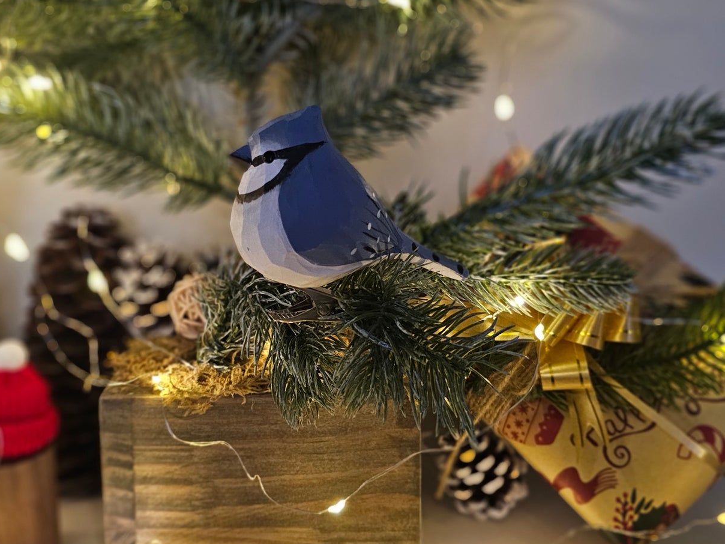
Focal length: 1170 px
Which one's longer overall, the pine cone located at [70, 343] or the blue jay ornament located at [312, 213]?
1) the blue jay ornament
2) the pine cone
2) the pine cone
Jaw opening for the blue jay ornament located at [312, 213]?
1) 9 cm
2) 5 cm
2) 5 cm
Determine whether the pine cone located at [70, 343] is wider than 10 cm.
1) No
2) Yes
1) No
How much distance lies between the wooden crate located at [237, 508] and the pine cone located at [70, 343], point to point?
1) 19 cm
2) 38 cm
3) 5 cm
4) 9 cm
1) 19 cm
